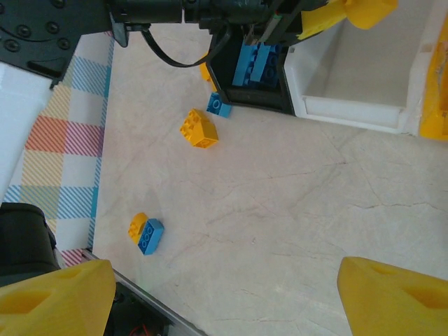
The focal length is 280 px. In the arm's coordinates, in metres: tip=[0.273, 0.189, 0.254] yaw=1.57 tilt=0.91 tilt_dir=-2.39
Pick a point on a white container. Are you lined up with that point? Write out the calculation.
White container: at (352, 76)
Spot straight below the gripper: (386, 231)
Offset right in the picture: about -0.015 m
Offset up in the picture: about 0.168 m
Picture right, in the arm's axes = (cos(yaw), sin(yaw)) = (cos(1.57), sin(1.57)) = (0.001, 1.000)
Picture up, in the arm's axes = (-sin(yaw), cos(yaw)) = (-1.000, 0.001)
Move = offset right * picture right + offset up * picture up = -0.015 * (0.001, 1.000) + 0.168 * (-1.000, 0.001) = (-0.168, -0.015) m
Goal = tip + move = (0.273, 0.189) + (-0.168, -0.015) = (0.105, 0.174) m
Distance to move = sqrt((-0.168)^2 + (-0.015)^2) = 0.169 m
Lined up (within 0.02 m)? 0.169 >= 0.02, so no
